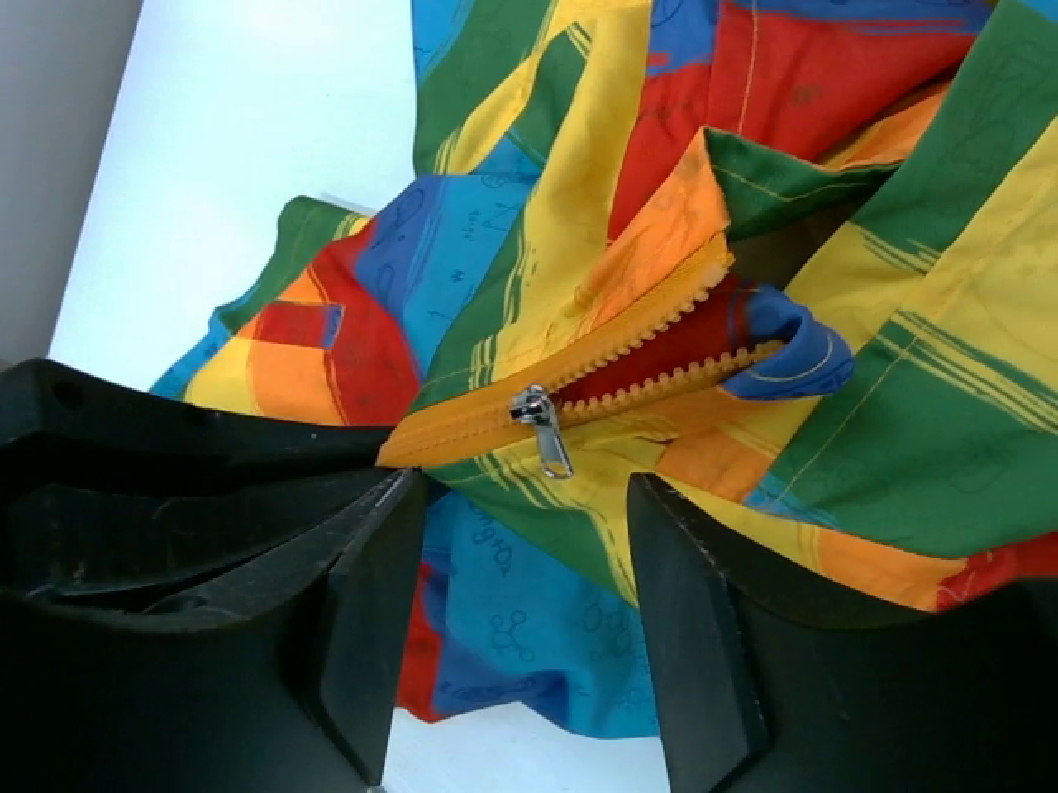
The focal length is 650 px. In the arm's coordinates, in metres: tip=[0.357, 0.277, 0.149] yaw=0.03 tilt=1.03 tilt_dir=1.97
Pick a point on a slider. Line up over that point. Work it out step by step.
Slider: pixel (541, 418)
Going straight down, the gripper lands at: (566, 480)
Error right in the picture ≈ 0.001 m
Error up in the picture ≈ 0.015 m
Picture right, in the arm's axes = (cos(yaw), sin(yaw)) = (cos(0.03), sin(0.03)) = (1.000, 0.030)
Picture up, in the arm's axes = (-sin(yaw), cos(yaw)) = (-0.030, 1.000)
Move = error right × picture right + error up × picture up = 0.001 × (1.000, 0.030) + 0.015 × (-0.030, 1.000) = (0.001, 0.015) m
Goal = tip + move = (0.357, 0.277) + (0.001, 0.015) = (0.358, 0.292) m
Length of the move = √(0.001² + 0.015²) = 0.015 m
Lined up to begin with (within 0.02 m)? 0.015 < 0.02, so yes
